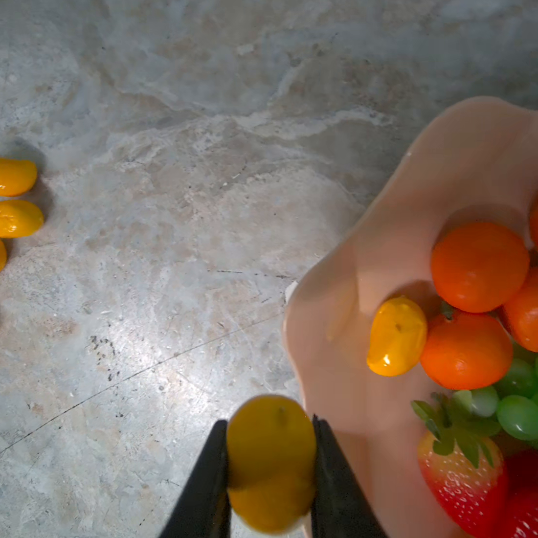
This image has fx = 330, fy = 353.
> How far laterally do the gripper fingers have to travel to be aligned with the fruit bowl at column 467, row 132? Report lengths in inches.
Right: 3.2 in
> What vertical jog, in the gripper frame, puts the fingertips in line with the fruit bowl at column 467, row 132? Report lengths in inches.
Up: 2.6 in
> How far are you from the kumquat at column 269, row 464? Measure from the fingertips. Report lengths in inches.
0.7 in
